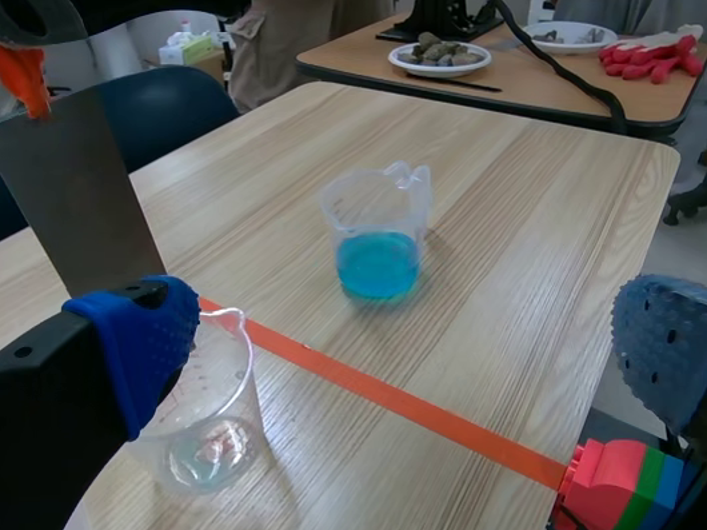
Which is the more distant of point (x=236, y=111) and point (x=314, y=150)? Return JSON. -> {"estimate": "point (x=236, y=111)"}
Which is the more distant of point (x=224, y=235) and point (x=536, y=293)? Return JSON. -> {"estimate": "point (x=224, y=235)"}
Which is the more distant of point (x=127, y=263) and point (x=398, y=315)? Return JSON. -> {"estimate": "point (x=398, y=315)"}
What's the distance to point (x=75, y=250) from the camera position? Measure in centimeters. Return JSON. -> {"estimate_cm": 20.6}
